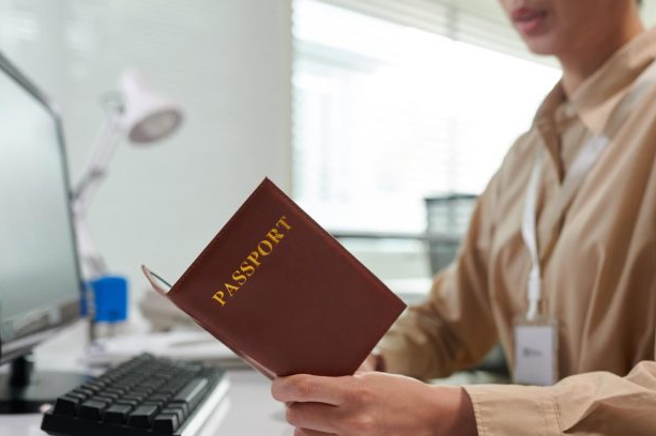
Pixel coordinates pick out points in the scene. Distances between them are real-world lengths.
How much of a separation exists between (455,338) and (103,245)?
1.98 m

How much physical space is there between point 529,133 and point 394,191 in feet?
9.37

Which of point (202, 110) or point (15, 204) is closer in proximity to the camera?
point (15, 204)

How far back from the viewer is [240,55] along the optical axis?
3.37 m

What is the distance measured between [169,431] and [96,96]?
2.51 meters

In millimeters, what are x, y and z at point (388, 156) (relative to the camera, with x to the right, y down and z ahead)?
(363, -364, 4047)

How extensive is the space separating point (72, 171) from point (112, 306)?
4.75ft

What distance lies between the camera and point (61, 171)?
116 cm

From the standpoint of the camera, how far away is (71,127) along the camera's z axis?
111 inches

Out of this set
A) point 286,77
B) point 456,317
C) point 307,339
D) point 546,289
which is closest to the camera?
point 307,339

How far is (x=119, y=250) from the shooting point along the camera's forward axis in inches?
114

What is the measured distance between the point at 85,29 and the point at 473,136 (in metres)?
2.59

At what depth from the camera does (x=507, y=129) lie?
187 inches

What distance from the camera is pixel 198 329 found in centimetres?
159

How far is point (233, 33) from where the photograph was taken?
3343mm

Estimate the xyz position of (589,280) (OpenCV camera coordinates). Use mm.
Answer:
(360, 86, 930)

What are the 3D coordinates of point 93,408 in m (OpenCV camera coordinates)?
(-0.21, 0.17, 0.61)

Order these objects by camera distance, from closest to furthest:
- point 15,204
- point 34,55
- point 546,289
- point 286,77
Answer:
1. point 15,204
2. point 546,289
3. point 34,55
4. point 286,77

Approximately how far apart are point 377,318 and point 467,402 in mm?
135

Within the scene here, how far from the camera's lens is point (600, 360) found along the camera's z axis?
925 mm

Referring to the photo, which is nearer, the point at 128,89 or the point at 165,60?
the point at 128,89

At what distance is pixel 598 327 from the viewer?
3.05ft

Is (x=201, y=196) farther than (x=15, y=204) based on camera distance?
Yes
